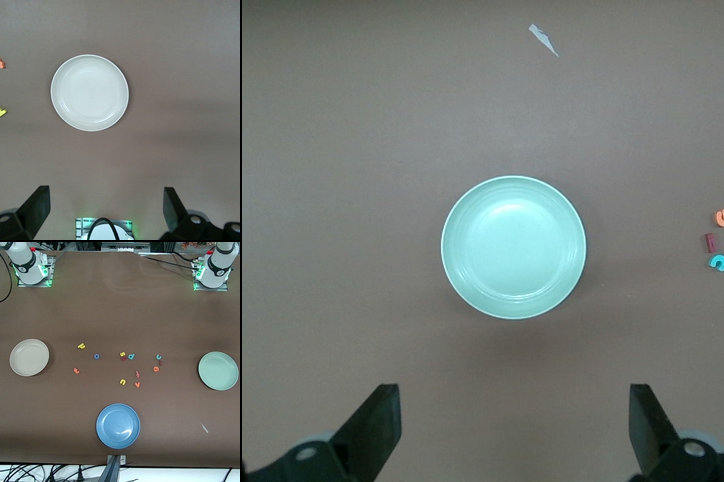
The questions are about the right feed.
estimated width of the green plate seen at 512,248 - 198 millimeters
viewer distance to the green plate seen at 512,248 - 553 millimeters
